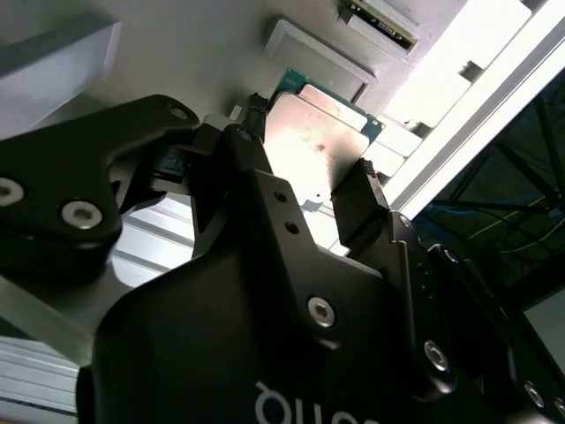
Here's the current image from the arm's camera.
### Determine the distance from the spot at pixel [19, 130] to the spot at pixel [139, 91]. (Unit: cm)
8.0

### is the cpu at [322, 142] nearer to camera compared to the spot at pixel [37, 397]
(yes/no)
yes

### Which object has the greater depth, the spot at pixel [19, 130] or the spot at pixel [139, 91]?
spot at pixel [139, 91]

### How much further from the lens than the spot at pixel [57, 260] is the spot at pixel [410, 101] in cm?
14.1

### Tell me the distance between the camera and the spot at pixel [102, 302]. (Unit: cm)
6.5

### Camera-to-spot at pixel [79, 121] range in cm?
8.4

### Find the real distance, not the image one, between the cpu at [322, 142] and the spot at pixel [79, 121]. (Unit: cm)
9.1

